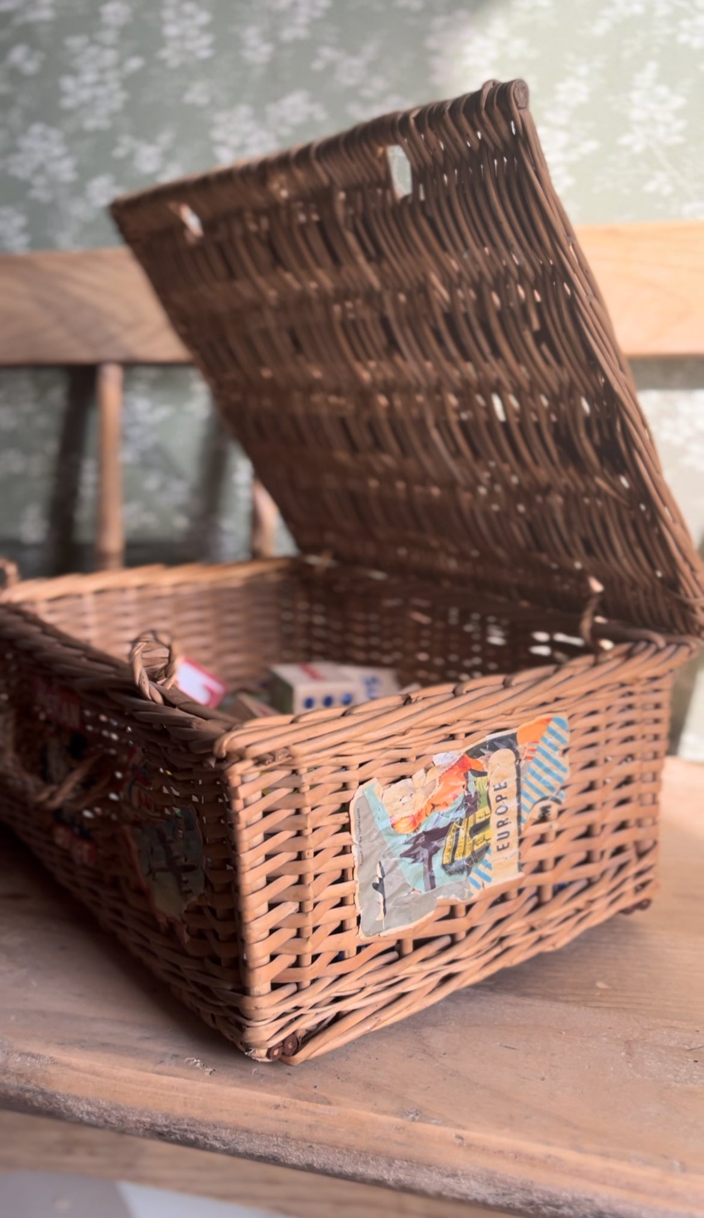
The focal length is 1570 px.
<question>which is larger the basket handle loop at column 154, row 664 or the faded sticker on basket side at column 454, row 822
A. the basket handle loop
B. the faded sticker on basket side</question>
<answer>B. the faded sticker on basket side</answer>
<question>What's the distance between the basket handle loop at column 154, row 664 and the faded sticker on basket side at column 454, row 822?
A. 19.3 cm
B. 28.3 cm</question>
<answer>A. 19.3 cm</answer>
